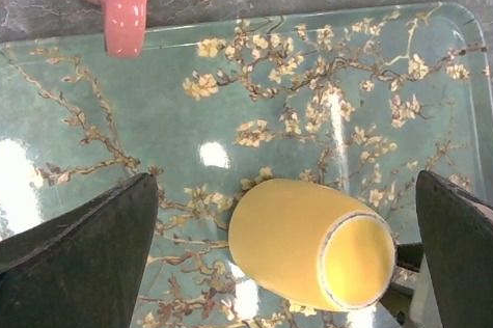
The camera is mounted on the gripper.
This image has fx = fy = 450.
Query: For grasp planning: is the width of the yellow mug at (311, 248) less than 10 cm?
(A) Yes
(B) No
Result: A
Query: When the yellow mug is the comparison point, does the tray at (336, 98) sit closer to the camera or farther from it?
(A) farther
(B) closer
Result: A
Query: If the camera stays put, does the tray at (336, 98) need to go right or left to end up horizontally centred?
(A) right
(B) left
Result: B
